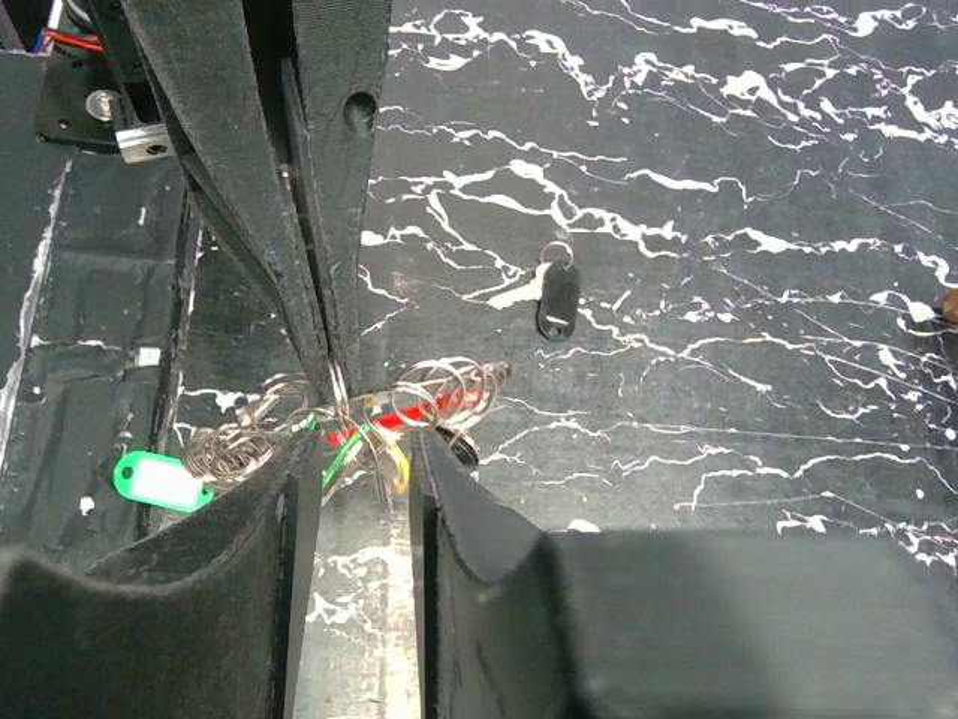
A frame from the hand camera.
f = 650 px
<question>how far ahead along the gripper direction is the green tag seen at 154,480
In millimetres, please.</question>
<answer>69 mm from the fingertips.</answer>
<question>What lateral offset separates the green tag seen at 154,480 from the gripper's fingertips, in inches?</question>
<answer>Probably 4.0 in left.</answer>
